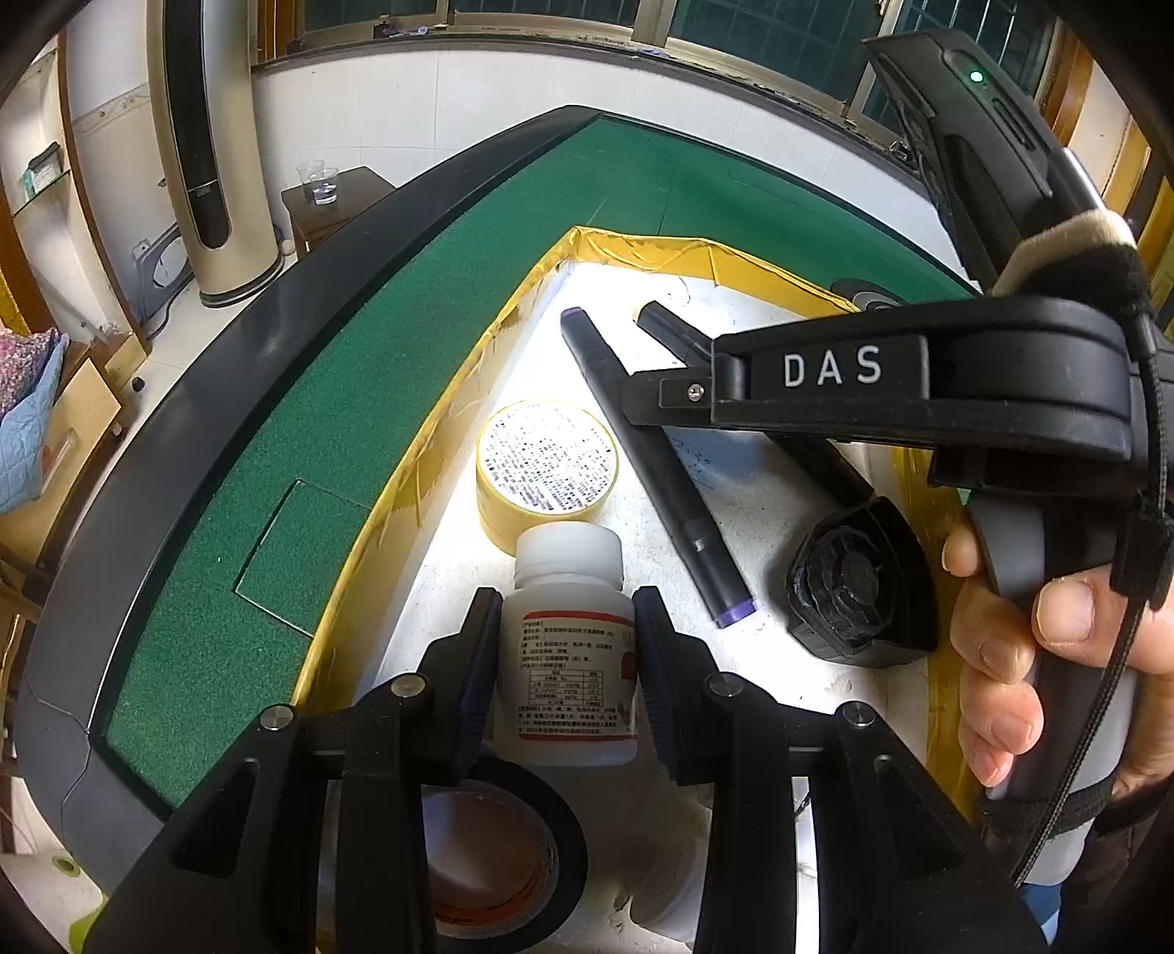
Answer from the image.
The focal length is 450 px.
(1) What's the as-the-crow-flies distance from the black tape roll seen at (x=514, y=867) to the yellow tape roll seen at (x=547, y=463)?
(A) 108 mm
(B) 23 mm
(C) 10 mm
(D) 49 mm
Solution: (A)
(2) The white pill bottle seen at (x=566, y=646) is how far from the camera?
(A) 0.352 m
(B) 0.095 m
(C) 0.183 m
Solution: (B)
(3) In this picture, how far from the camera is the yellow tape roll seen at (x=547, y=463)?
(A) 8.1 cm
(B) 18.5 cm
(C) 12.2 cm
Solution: (C)
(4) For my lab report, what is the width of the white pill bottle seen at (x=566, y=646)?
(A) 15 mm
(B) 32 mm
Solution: (B)
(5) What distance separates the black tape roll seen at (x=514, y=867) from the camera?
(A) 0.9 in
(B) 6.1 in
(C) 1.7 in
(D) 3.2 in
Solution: (D)
